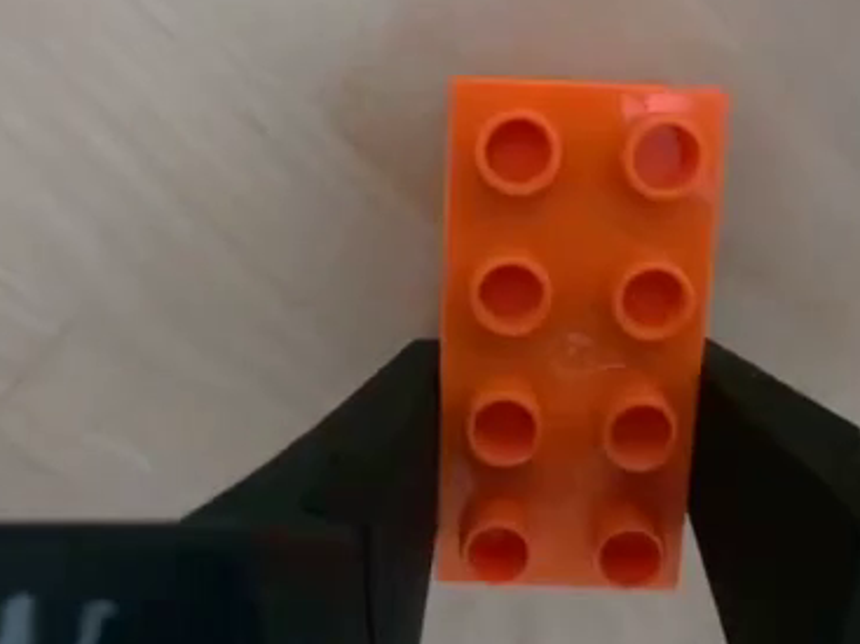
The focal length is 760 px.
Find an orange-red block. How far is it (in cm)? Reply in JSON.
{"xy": [587, 160], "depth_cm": 8.7}
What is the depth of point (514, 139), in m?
0.086
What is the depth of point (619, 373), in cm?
9.2
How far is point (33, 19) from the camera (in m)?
0.102
